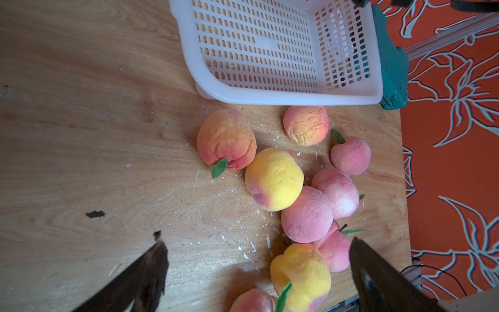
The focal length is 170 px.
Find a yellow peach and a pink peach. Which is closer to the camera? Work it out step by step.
Yellow peach: pixel (274, 174), depth ≈ 21.3 cm
Pink peach: pixel (307, 218), depth ≈ 23.6 cm
Comparison: 21.3 < 23.6
Closer: yellow peach
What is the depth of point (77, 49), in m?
0.175
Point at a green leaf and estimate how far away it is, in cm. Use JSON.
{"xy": [219, 167], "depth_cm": 20.5}
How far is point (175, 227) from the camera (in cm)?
20.7
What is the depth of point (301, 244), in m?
0.250
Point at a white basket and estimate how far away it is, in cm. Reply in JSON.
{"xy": [269, 52], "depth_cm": 31.0}
